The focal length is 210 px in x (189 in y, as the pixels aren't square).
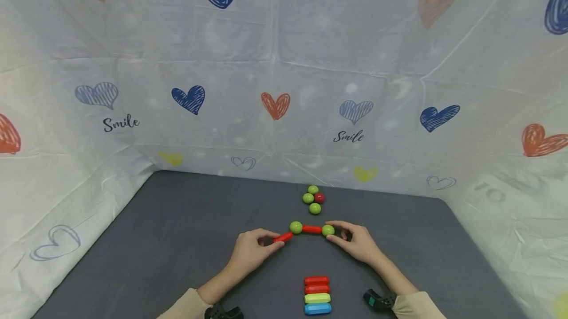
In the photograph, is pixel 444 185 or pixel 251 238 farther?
pixel 444 185

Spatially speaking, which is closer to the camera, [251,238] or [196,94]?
[251,238]

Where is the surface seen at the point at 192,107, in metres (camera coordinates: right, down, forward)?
(-0.242, -0.145, 0.538)

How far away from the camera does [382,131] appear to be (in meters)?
0.570

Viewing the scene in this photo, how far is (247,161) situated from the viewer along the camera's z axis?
67.5 centimetres

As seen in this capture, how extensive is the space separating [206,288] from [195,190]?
363mm

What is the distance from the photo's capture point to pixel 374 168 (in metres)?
0.658

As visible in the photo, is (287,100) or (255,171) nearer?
(287,100)

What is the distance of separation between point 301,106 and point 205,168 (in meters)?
0.404

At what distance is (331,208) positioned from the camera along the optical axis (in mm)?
636

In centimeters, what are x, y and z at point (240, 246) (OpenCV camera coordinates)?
(-10.0, 20.9, 45.3)

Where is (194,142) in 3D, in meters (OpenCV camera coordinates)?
(-0.275, -0.056, 0.626)

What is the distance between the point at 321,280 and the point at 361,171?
1.212 feet

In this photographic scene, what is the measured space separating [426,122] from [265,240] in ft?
1.714

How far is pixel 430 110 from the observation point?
1.691 feet

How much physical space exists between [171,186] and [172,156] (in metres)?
0.110

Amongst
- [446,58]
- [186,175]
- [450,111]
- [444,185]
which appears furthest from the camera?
[186,175]

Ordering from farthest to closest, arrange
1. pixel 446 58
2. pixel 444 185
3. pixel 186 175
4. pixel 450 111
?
pixel 186 175
pixel 444 185
pixel 450 111
pixel 446 58

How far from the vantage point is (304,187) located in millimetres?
708

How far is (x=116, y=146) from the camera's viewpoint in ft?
1.911

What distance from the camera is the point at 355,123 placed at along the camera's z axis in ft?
1.817

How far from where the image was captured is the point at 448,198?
2.150ft

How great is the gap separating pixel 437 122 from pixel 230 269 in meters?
0.610
